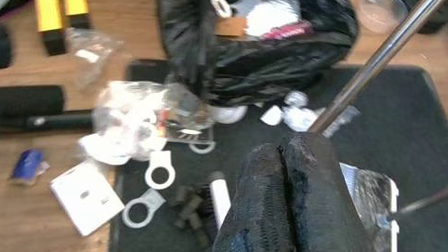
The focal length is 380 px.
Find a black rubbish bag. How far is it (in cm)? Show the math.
Location: (228, 72)
Edges: (160, 22), (356, 22)
Span in pixels = 356 - 160 = 196 px
Real span: about 48.1 cm
Distance = focal length * real span / span in pixels = 380 * 48.1 / 196 = 93.3 cm
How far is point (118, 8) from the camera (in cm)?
110.2
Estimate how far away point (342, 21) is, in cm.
95.6
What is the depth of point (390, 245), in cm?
83.7
